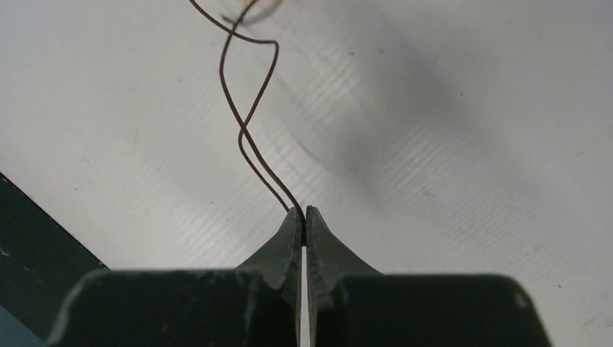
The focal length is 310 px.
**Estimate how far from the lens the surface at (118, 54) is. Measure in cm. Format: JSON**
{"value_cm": 21}

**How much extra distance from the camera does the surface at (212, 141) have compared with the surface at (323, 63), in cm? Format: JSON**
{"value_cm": 3}

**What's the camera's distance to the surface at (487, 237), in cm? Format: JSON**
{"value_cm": 20}

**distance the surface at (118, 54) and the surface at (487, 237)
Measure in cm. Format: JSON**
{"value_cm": 28}

